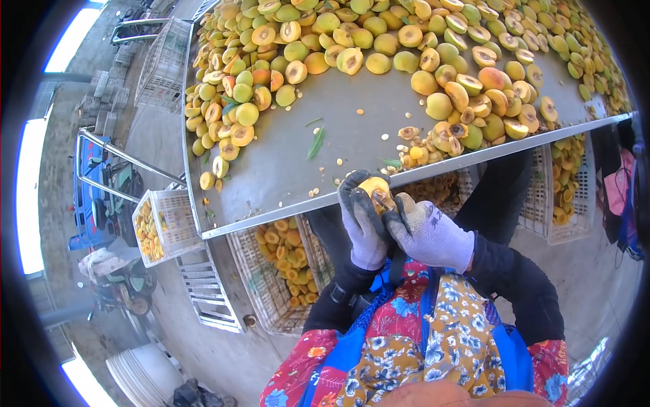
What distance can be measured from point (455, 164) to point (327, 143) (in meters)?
0.281

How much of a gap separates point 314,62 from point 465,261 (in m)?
0.515

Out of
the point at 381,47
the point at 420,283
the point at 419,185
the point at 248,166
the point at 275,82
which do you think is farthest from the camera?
the point at 419,185

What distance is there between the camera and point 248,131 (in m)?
0.500

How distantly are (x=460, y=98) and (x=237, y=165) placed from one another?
1.924ft

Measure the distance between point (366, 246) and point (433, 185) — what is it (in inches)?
20.12

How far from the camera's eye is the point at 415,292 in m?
0.310

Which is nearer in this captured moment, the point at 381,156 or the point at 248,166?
the point at 381,156

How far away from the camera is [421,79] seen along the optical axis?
0.352m

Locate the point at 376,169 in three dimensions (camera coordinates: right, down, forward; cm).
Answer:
(9.1, -6.9, 43.5)

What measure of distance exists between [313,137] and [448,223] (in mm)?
348

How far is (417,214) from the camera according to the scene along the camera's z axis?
240 mm

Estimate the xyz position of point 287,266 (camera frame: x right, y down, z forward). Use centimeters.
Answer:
(-21.2, 29.0, 89.3)

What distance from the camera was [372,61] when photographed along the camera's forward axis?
38.8cm

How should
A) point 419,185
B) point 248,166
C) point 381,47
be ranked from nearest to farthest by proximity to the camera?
point 381,47
point 248,166
point 419,185

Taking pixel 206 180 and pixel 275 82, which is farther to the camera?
pixel 206 180

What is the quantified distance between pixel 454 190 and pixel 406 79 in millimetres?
467

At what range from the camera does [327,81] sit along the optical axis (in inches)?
17.74

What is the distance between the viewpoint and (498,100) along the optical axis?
11.76 inches

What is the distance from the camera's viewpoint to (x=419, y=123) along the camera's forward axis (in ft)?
1.308

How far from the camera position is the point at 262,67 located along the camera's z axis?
44.9 cm

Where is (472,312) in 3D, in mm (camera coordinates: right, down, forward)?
(161, 129, 176)
